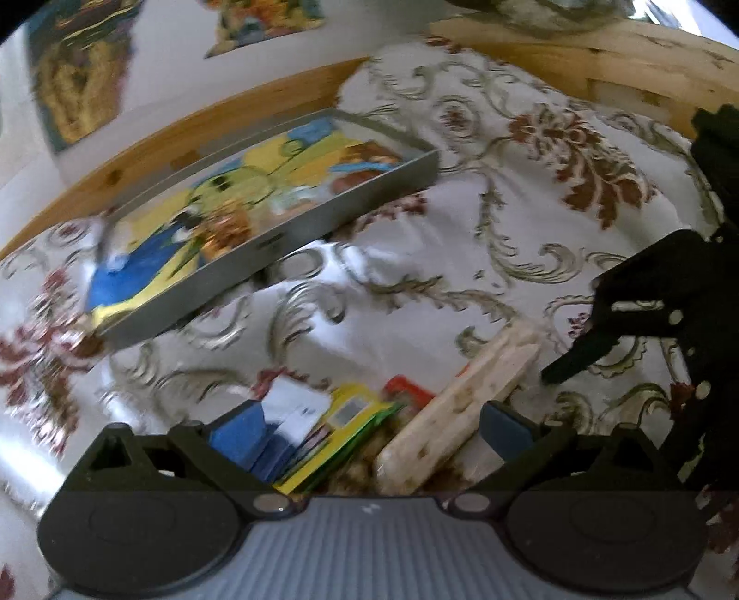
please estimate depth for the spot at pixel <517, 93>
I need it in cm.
~30.2 centimetres
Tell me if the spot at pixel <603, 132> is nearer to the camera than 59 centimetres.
yes
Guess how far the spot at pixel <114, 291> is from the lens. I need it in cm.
~26.4 centimetres
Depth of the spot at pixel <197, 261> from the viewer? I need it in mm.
~299 millimetres
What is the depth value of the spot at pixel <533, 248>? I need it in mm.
~288 millimetres
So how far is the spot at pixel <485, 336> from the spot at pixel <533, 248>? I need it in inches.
~4.4 inches
